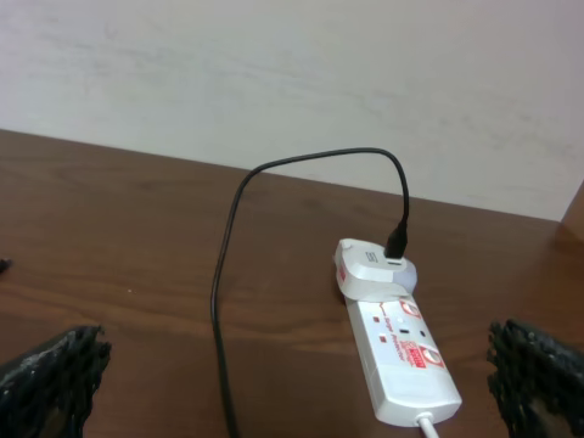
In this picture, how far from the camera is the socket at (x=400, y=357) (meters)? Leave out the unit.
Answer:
0.308
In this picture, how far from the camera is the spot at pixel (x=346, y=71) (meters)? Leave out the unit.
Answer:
0.557
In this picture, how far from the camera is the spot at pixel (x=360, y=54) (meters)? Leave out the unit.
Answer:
0.548
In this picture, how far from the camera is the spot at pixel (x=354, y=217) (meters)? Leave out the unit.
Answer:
0.554
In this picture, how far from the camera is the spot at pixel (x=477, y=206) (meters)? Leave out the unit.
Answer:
0.680
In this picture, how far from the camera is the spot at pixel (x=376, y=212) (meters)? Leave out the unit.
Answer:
0.584
